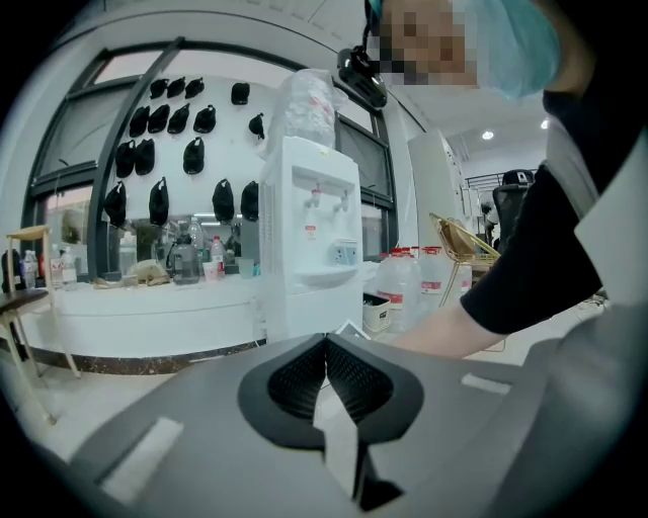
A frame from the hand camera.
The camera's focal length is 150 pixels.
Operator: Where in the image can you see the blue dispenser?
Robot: not visible
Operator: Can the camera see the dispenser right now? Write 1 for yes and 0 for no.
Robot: 1
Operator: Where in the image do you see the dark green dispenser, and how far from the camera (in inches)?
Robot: not found
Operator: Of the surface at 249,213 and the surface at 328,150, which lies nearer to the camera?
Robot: the surface at 328,150
